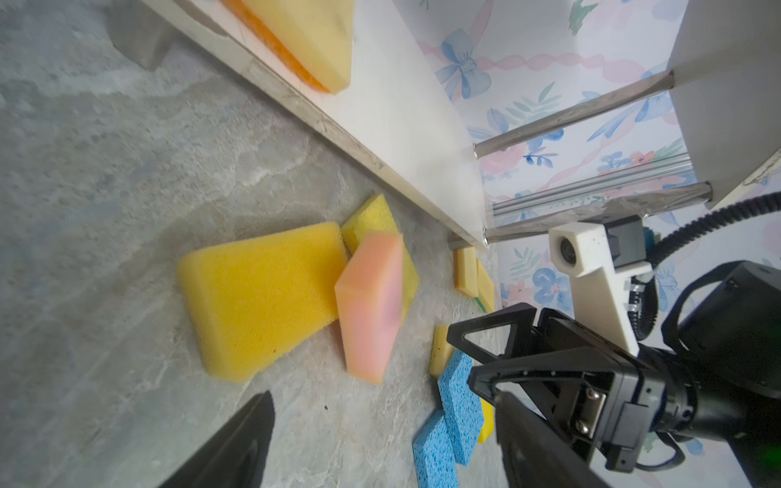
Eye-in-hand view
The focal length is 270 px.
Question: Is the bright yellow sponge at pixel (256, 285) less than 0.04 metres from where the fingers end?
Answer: No.

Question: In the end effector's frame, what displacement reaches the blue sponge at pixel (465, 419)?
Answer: Right 0.109 metres / down 0.257 metres / forward 0.164 metres.

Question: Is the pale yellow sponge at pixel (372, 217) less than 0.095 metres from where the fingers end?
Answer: No.

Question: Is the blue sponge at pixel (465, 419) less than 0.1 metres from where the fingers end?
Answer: No.

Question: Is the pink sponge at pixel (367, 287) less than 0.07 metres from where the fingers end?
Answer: No.

